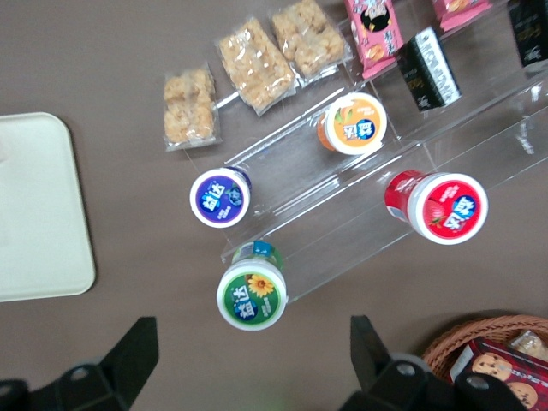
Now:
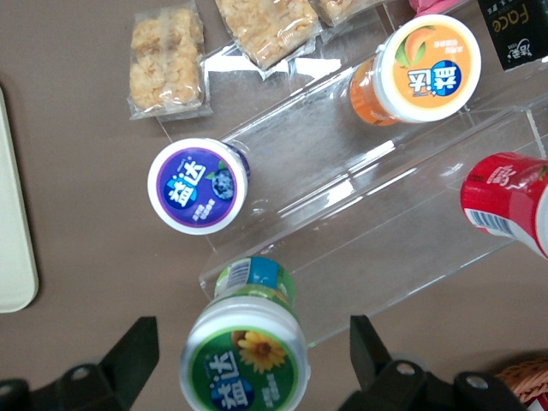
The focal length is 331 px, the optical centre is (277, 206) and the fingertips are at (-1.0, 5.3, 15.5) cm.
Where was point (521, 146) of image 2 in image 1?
[421, 165]
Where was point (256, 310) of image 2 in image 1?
[257, 264]
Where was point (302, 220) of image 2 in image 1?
[286, 217]
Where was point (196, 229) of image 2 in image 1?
[219, 224]
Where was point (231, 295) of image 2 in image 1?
[243, 259]
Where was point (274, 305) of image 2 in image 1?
[267, 262]
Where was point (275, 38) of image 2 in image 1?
[265, 90]
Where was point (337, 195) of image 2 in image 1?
[310, 199]
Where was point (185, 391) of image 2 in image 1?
[220, 309]
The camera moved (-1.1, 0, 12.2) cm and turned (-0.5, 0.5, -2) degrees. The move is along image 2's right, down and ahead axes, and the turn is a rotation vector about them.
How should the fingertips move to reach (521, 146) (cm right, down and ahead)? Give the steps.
Same point in image 1: (421, 165)
Lens distortion: small
With the camera's turn undone = (421, 165) rotated by (0.5, -0.5, 2) degrees = (419, 167)
Shift in x = 419 - 521 = -102 px
Pixels from centre = 419 - 277 = 142 px
Depth = (focal length * move right - pixels from centre * move ahead) / shift = (331 * (-1.1) - 142 * 12.2) / (-102) = (-364.1 - 1732.4) / (-102) = -2096.5 / (-102) = 20.6 cm
Right of the camera ~ 15.4 cm
Down from the camera ~ -3.7 cm
Offset = (right, down, depth) - fingertips = (15.4, -3.7, 20.6) - (-1.0, 5.3, 15.5) = (16.4, -9.0, 5.1) cm
Would closing now pinch that exact spot? no
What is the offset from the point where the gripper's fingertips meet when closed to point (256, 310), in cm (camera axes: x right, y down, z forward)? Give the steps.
Same point in image 1: (257, 264)
Lens distortion: small
With the camera's turn undone = (257, 264) rotated by (0.5, -0.5, 2) degrees = (252, 260)
Shift in y = 260 - 310 = -50 px
Pixels from centre = 260 - 206 = 54 px
Depth = (focal length * move down - pixels from centre * move ahead) / shift = (331 * 0 - 54 * 12.2) / (-50) = (0 - 658.8) / (-50) = -658.8 / (-50) = 13.2 cm
Right of the camera = (x - centre x) * depth / focal length = (256 - 277) * 13.2 / 331 = -0.8 cm
Down from the camera = (y - centre y) * depth / focal length = (310 - 206) * 13.2 / 331 = 4.1 cm
Offset = (right, down, depth) - fingertips = (-0.8, 4.1, 13.2) - (-1.0, 5.3, 15.5) = (0.2, -1.2, -2.3) cm
Would closing now pinch that exact spot? maybe
